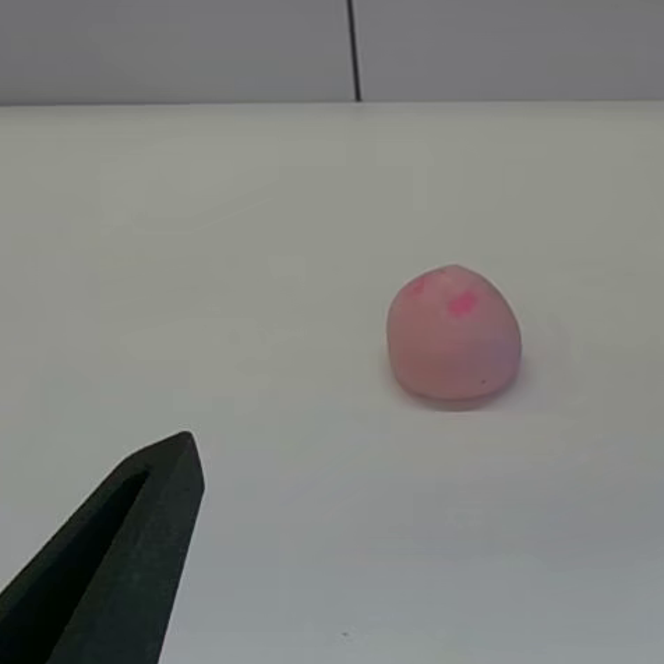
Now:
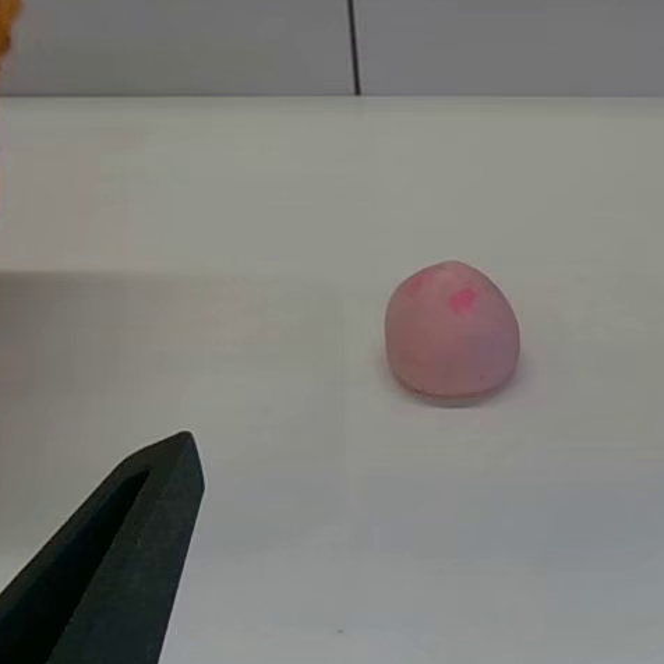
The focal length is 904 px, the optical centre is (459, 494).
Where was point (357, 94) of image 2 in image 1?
[357, 99]
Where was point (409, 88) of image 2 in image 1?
[409, 93]
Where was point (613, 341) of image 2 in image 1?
[613, 343]
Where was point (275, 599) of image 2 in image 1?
[279, 602]
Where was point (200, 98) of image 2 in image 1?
[201, 104]
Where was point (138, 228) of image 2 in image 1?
[141, 234]
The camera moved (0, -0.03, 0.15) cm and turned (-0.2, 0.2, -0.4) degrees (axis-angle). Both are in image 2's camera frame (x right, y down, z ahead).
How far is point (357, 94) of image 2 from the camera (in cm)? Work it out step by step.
Match in image 1: (357, 99)
Lens distortion: small
Without the rotation = (357, 99) rotated by (0.2, -0.2, 0.4) degrees = (356, 94)
Shift in x = 356 - 357 = -1 px, too small to triangulate
Depth by eye ~ 64.0 cm
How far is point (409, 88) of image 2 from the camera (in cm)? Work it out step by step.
Match in image 1: (409, 93)
Lens distortion: small
Without the rotation = (409, 93) rotated by (0.2, -0.2, 0.4) degrees = (409, 89)
Shift in y = 89 - 88 = 1 px, too small to triangulate
Depth by eye ~ 63.6 cm
